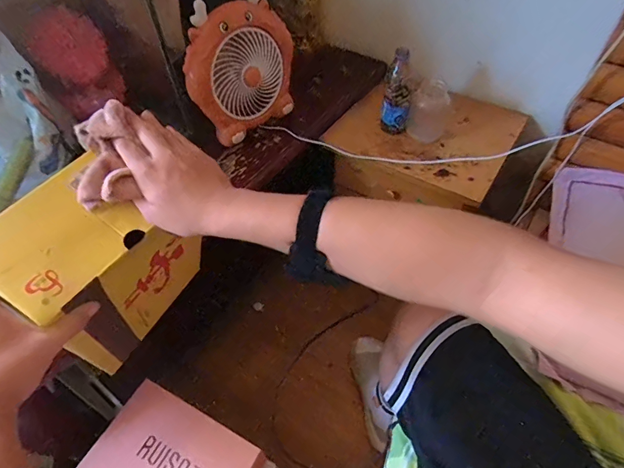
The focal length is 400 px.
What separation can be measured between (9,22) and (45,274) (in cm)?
67.5

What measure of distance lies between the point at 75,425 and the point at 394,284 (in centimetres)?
85.2

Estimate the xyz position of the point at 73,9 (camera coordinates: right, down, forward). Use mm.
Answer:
(-476, -448, 798)

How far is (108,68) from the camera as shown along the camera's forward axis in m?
0.874

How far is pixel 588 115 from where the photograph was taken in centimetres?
73.4

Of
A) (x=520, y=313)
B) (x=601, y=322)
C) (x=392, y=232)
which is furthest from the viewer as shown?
(x=392, y=232)

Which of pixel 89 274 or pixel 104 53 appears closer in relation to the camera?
pixel 89 274

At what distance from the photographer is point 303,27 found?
1114mm

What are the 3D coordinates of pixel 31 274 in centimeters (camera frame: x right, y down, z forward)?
(-25.8, 3.7, 37.0)

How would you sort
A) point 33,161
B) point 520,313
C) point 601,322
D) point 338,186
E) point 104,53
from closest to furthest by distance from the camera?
point 601,322
point 520,313
point 33,161
point 104,53
point 338,186

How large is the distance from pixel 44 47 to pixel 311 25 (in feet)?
2.127

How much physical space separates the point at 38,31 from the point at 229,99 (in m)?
0.389

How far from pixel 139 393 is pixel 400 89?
2.853 feet

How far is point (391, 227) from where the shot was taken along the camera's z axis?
32.5 cm

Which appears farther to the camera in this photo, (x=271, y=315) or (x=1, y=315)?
(x=271, y=315)

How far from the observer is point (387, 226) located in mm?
326

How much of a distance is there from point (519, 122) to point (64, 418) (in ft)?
4.122

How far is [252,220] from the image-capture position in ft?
1.262

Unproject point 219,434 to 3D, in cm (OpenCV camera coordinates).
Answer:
(-18.2, 39.4, 78.3)

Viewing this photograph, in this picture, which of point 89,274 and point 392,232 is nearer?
point 392,232

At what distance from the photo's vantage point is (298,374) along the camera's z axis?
1.051 m

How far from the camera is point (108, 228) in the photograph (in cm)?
40.7

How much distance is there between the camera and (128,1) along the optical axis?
809 mm
